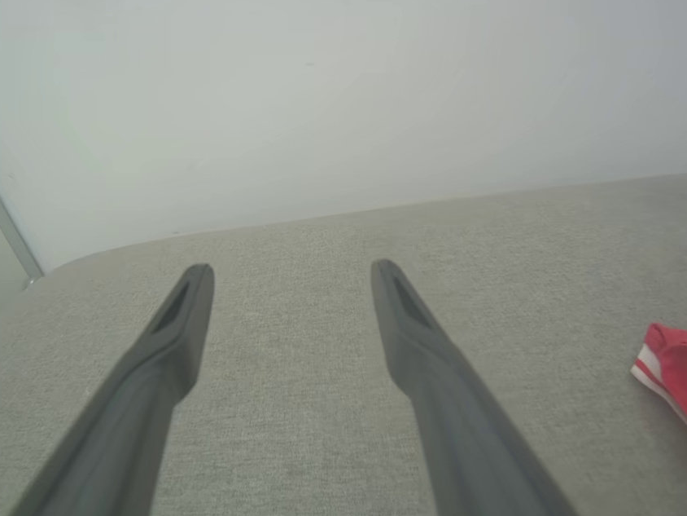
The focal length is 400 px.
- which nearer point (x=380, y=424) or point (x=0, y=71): point (x=380, y=424)
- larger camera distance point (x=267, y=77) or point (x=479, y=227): point (x=267, y=77)
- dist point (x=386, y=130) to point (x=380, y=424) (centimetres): 47.2
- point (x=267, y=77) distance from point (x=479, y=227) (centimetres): 36.9
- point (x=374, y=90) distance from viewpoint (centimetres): 57.1
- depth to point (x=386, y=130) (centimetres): 59.9
